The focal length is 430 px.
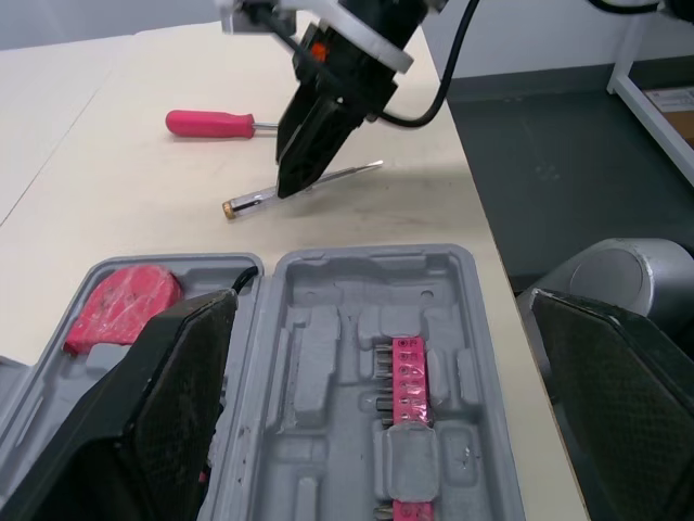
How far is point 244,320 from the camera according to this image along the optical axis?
0.240 m

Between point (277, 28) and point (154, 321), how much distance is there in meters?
0.189

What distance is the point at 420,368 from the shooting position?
8.38 inches

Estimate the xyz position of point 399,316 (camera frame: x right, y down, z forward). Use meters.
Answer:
(0.028, 0.029, 0.232)

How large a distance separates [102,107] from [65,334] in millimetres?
324

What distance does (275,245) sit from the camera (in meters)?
0.300

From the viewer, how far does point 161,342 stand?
69 millimetres

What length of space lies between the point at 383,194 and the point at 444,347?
0.458ft

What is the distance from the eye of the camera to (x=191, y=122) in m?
0.388

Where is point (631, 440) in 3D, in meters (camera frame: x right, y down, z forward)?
(0.046, 0.028, 0.068)

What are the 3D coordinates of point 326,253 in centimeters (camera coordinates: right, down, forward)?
(-1.3, -0.6, 26.2)

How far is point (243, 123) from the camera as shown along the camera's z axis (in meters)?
0.384

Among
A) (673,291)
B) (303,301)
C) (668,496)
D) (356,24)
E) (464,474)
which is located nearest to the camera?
(668,496)

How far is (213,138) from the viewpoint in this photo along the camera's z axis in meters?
0.400

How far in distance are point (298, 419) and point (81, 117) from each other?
0.433m

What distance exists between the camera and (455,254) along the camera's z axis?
9.90 inches

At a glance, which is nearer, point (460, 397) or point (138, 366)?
point (138, 366)

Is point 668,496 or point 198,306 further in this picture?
point 198,306

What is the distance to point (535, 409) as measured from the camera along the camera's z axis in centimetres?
21.3

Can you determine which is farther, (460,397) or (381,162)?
(381,162)

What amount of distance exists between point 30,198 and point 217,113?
0.179m

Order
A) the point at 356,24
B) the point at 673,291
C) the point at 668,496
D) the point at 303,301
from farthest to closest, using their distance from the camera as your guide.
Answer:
the point at 673,291, the point at 303,301, the point at 356,24, the point at 668,496

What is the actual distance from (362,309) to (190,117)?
0.869 ft
